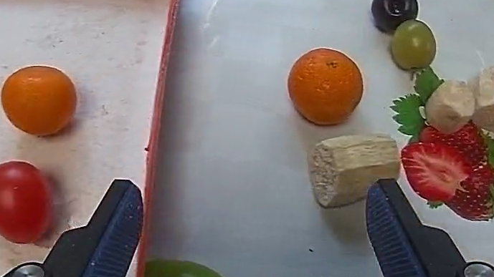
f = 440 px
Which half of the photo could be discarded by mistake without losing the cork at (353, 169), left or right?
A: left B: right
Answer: A: left
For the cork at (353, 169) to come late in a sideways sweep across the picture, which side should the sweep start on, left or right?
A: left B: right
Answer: A: left
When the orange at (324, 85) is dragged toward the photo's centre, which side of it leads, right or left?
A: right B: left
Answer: B: left
